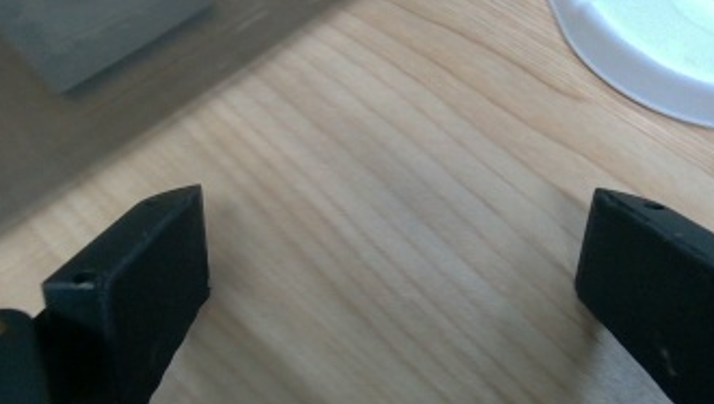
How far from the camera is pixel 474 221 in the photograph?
109mm

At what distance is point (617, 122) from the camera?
0.403 ft

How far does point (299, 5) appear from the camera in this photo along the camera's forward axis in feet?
0.458

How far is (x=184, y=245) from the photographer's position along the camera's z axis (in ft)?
0.259

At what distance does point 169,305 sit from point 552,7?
13.4 cm

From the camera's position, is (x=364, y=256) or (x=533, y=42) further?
(x=533, y=42)

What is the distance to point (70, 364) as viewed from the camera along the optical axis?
0.199 feet

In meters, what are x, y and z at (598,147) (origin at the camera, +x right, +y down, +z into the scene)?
(0.061, -0.014, 0.119)

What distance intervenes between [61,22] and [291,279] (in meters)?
0.105

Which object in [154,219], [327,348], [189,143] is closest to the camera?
[154,219]

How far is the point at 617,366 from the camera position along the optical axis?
3.76 inches

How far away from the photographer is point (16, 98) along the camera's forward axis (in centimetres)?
12.1

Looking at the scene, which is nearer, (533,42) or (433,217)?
(433,217)

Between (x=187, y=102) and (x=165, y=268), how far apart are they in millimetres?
63

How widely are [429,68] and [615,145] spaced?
52 millimetres

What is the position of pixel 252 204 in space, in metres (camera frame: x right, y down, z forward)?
(-0.025, 0.000, 0.110)

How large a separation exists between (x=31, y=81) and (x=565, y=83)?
145mm

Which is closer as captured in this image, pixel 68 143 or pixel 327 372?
pixel 327 372

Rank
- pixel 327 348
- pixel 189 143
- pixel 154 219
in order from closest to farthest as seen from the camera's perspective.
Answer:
1. pixel 154 219
2. pixel 327 348
3. pixel 189 143

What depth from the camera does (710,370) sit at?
0.064 meters

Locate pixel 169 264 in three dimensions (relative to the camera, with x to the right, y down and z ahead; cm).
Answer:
(-3.0, 1.0, 7.4)

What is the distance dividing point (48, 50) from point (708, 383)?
16.3 centimetres

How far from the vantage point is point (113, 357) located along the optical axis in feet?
0.198
